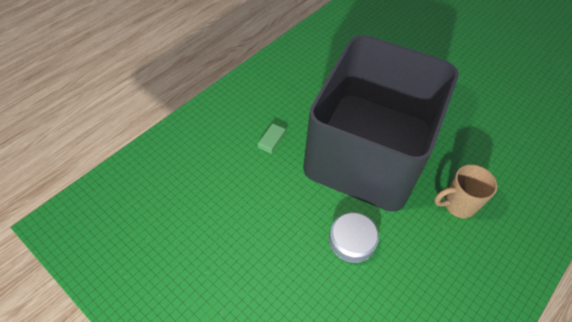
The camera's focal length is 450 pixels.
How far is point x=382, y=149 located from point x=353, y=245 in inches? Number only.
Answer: 6.9
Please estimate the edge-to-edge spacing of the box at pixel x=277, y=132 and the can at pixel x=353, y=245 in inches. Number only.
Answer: 7.9
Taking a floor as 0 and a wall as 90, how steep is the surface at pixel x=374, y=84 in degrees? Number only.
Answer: 90
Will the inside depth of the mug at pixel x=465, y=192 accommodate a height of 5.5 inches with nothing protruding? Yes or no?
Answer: No
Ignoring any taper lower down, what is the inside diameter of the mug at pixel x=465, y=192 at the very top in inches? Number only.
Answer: 2.6
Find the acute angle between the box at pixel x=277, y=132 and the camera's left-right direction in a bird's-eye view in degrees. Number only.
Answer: 62
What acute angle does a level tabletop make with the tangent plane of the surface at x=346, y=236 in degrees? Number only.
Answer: 0
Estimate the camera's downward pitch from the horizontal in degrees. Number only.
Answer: 55
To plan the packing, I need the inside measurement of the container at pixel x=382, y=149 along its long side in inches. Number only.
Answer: 9.4
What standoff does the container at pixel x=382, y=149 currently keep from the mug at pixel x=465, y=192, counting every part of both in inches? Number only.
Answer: 1.7
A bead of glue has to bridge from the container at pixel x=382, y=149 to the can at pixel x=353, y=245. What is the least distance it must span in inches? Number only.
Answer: 1.8
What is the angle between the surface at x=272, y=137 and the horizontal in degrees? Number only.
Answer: 1
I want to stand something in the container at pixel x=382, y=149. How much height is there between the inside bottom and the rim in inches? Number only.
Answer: 6.5
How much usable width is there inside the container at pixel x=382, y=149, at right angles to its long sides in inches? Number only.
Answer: 7.9
